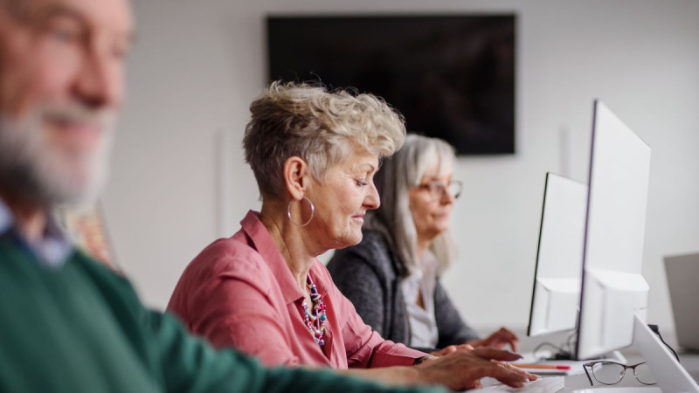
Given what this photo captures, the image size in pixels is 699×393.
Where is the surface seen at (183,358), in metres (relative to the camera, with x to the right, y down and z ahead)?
(-0.19, 0.18, 0.90)

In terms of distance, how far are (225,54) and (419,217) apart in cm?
202

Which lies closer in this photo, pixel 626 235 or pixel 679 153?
pixel 626 235

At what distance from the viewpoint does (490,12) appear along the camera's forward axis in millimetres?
4316

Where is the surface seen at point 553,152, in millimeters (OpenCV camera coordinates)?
(1110, -240, 4336)

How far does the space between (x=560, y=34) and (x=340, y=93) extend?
2.97 meters

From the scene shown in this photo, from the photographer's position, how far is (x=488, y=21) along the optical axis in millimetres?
4301

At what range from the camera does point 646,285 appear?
4.84 feet

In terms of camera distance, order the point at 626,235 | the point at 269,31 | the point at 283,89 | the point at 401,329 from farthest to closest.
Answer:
the point at 269,31
the point at 401,329
the point at 283,89
the point at 626,235

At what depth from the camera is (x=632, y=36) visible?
4.37m

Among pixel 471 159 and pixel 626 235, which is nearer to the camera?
pixel 626 235

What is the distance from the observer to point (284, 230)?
163cm

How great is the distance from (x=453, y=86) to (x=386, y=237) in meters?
1.88

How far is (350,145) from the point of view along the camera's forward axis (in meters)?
1.68

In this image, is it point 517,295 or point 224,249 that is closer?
point 224,249

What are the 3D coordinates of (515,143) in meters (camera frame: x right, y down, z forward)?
(0.89, -0.29, 4.30)

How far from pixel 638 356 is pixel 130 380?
6.56ft

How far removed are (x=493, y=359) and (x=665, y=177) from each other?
3.29 metres

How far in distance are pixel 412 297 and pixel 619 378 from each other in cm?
103

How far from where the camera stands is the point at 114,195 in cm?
432

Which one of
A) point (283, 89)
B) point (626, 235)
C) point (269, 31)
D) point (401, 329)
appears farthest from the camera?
point (269, 31)

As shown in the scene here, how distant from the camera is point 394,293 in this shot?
2.48 meters

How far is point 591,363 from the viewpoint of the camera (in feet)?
5.89
